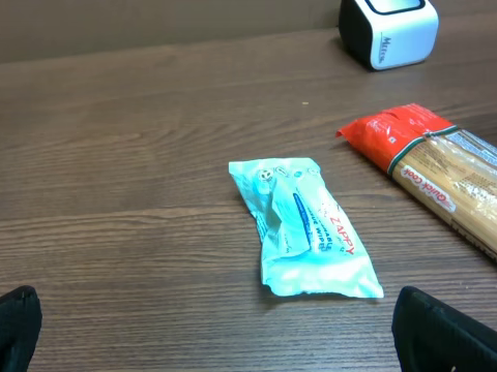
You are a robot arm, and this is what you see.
Projected onto the approach axis, the distance from the fingertips to the teal packet near (316, 259) comes to 5 in.
Laterally, the teal packet near (316, 259) lies away from the gripper tips by 3 in to the right.
